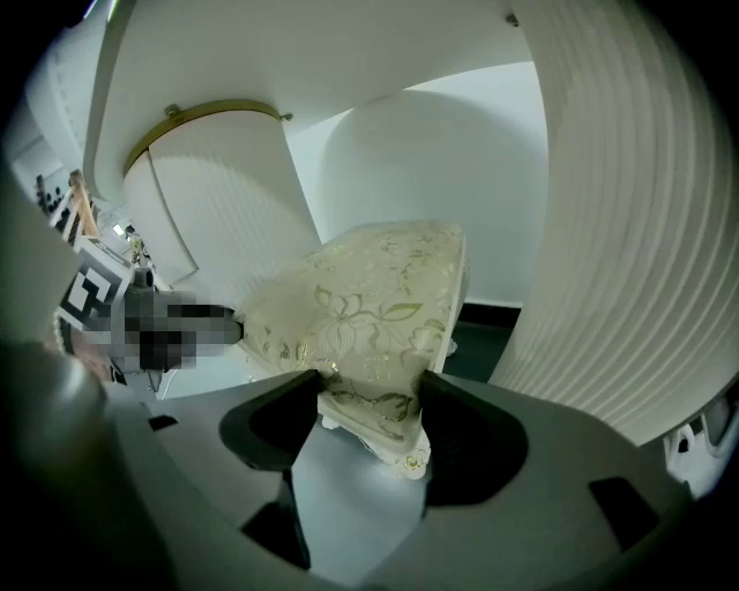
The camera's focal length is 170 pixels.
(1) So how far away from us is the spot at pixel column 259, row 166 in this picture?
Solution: Around 23.1 cm.
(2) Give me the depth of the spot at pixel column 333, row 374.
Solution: The spot at pixel column 333, row 374 sits about 9.0 cm away.
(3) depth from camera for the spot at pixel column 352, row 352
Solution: I'd estimate 9.3 cm.
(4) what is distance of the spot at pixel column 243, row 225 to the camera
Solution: It's 23.6 cm away.
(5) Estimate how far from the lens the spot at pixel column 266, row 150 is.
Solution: Close to 23.5 cm.
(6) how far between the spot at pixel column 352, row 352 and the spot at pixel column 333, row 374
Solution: They're about 1.7 cm apart.
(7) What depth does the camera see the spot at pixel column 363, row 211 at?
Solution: Roughly 55.1 cm.
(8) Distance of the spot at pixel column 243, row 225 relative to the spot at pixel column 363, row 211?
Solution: Approximately 39.5 cm.
